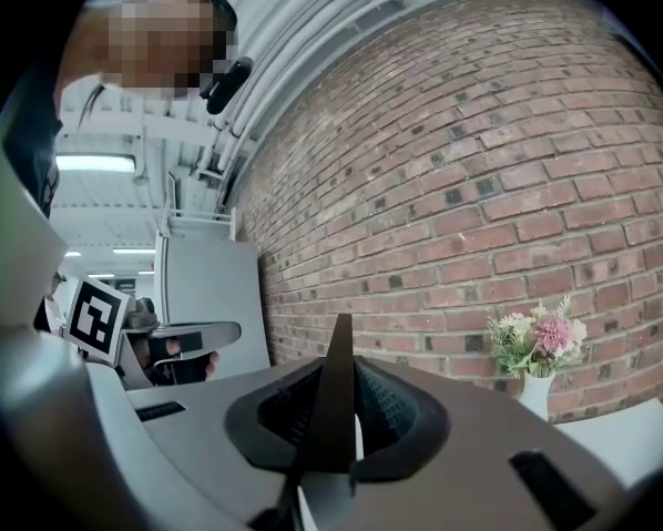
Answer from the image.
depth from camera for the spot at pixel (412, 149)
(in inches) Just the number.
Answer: 16.5
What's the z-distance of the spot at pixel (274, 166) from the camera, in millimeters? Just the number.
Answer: 1083
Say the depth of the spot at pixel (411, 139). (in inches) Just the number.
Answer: 16.5
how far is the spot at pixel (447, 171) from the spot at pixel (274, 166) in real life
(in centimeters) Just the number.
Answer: 111.3
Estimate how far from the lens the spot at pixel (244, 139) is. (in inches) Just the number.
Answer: 48.1
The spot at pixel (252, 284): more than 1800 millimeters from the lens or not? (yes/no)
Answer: No.
